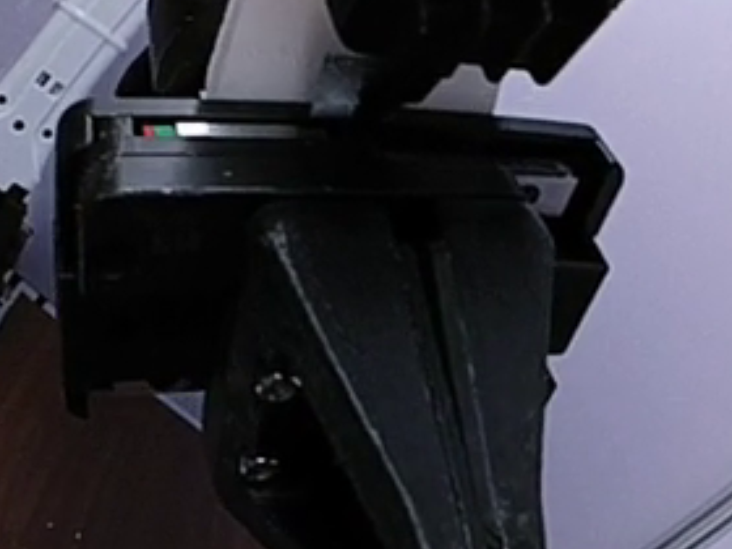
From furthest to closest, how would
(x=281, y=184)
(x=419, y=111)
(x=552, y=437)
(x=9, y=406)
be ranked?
(x=552, y=437), (x=9, y=406), (x=419, y=111), (x=281, y=184)

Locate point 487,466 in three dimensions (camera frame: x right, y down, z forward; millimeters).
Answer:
(16, 25, 113)

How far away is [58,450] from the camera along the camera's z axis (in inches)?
24.15

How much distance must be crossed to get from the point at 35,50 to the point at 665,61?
0.492 meters

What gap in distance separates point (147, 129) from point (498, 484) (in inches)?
2.88

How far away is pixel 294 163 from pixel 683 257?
0.713m

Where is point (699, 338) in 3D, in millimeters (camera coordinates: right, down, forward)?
(323, 60, 816)

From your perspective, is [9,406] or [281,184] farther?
[9,406]

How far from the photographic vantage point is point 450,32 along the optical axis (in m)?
0.108

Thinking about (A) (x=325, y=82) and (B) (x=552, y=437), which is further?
(B) (x=552, y=437)

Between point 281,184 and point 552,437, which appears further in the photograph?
point 552,437

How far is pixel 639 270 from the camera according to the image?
0.785 meters

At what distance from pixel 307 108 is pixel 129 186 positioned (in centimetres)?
3.8

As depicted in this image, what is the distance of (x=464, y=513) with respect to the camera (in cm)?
11.0

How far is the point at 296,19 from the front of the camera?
0.137m

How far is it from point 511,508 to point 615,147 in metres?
0.665

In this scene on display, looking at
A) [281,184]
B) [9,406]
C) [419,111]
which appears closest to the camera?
[281,184]

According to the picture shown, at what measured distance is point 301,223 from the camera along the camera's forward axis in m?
0.124

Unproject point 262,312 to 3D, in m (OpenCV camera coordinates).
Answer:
(-0.015, 0.005, 0.127)

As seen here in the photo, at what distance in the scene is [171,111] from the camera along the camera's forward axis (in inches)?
5.42

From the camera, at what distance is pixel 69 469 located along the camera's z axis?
0.608 meters

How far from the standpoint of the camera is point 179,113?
13.7cm

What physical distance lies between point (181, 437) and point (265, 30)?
64.3 centimetres
